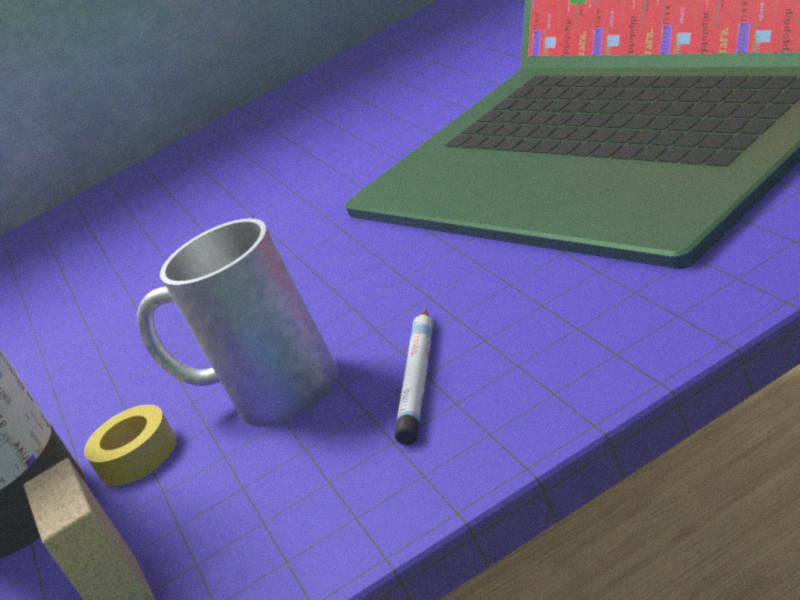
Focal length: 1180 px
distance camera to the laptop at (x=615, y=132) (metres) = 0.822
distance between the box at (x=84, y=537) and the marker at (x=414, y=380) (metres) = 0.198
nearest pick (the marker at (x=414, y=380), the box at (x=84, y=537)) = box
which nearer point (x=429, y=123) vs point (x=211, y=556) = point (x=211, y=556)
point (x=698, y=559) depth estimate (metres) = 1.436
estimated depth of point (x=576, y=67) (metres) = 0.953
